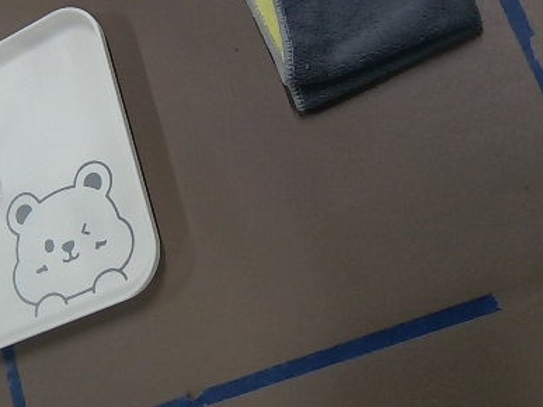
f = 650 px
Q1. Can you tell how far point (2, 277) is from the camera? Give it in inches. A rough figure will do. Tell me briefly.
A1. Maybe 19 in.

Q2. I'm wondering how far point (2, 277) is from point (183, 257). Give it in inches. A rough figure will do. Answer in a sentence.
A2. The distance is about 6 in.

Q3. Please report the distance between the lens and point (198, 254). Give it in inches. A rough figure will do. Tell me briefly.
A3. Depth: 17 in.

Q4. For the log: distance between point (413, 209) and point (183, 47)? Give it in inches. A rough figure will do. Tell me briefly.
A4. Best guess: 8 in.

Q5. how far away is point (413, 209) from the camera in this shot
Give it in inches. A rough figure will do. Tell me briefly.
A5. Estimated at 15 in.

